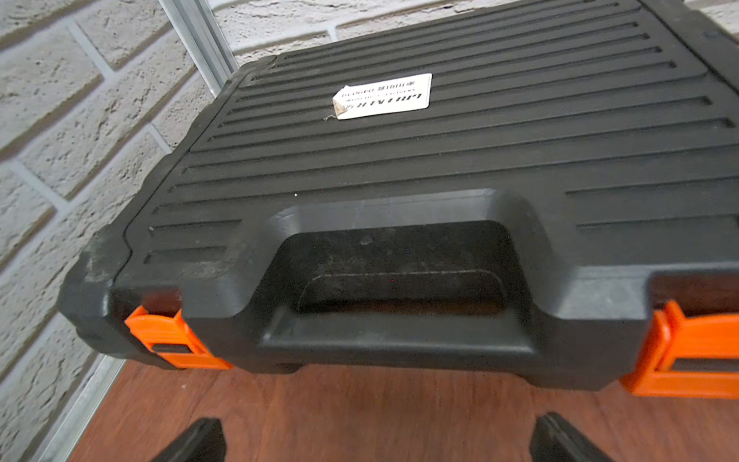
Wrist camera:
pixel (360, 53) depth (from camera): 27.5 centimetres
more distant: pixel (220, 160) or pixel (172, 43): pixel (172, 43)
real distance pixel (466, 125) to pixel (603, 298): 10.2 centimetres
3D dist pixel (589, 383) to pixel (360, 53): 26.3 centimetres
